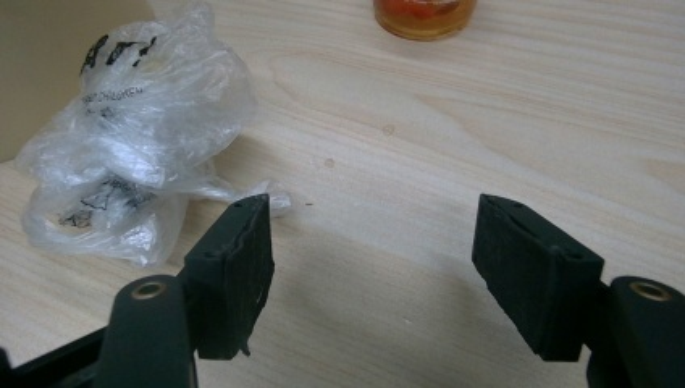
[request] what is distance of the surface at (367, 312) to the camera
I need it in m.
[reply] 0.109
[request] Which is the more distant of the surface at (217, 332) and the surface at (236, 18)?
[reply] surface at (236, 18)
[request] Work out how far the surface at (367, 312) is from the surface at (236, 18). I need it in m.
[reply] 0.160
